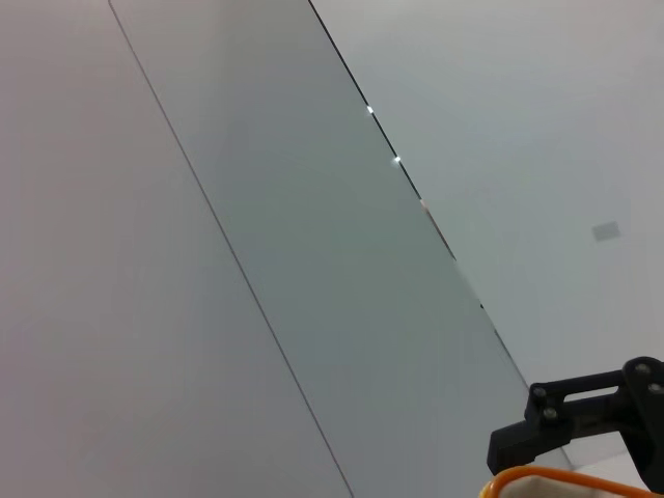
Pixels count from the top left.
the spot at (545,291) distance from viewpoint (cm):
90
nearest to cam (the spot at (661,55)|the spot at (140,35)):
spot at (140,35)
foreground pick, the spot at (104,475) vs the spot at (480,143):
spot at (104,475)
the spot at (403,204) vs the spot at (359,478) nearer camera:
spot at (359,478)
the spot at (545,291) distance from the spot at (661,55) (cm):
34
